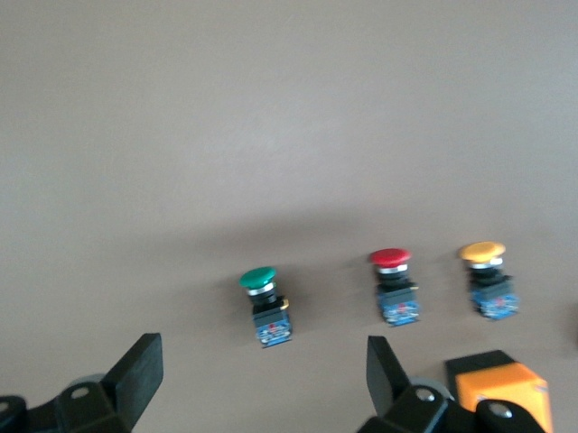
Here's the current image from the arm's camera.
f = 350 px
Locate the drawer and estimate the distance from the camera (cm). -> I don't see any drawer in this image.
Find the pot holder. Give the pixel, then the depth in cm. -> The camera can't see the pot holder from here.
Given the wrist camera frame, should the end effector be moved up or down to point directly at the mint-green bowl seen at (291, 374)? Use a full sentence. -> This image doesn't seem to have a mint-green bowl in it.
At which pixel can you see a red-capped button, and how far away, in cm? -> (392, 284), 37 centimetres
